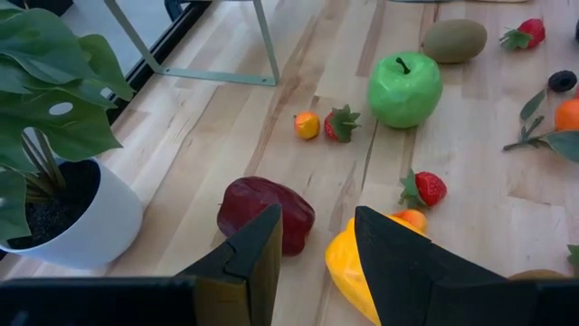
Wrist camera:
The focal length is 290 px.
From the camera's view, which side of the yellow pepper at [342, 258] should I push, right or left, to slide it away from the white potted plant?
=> left
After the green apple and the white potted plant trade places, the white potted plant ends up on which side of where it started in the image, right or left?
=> right
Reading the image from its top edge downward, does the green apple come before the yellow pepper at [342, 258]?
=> yes
